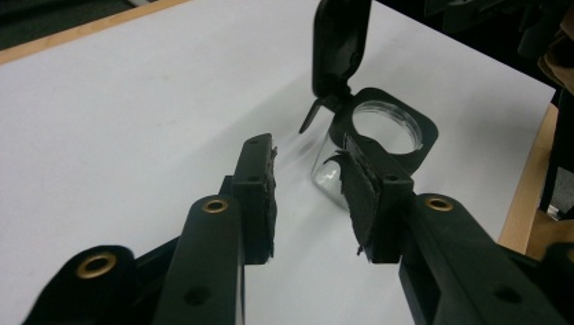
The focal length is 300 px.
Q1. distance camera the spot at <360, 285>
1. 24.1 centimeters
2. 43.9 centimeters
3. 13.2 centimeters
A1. 1.

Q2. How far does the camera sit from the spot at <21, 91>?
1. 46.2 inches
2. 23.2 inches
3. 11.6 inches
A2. 3.

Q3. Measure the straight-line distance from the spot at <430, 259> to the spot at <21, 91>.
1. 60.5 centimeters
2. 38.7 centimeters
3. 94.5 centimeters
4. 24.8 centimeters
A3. 2.

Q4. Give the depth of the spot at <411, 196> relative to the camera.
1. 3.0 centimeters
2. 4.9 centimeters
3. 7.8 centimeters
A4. 3.

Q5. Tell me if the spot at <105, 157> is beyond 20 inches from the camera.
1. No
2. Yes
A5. 1.

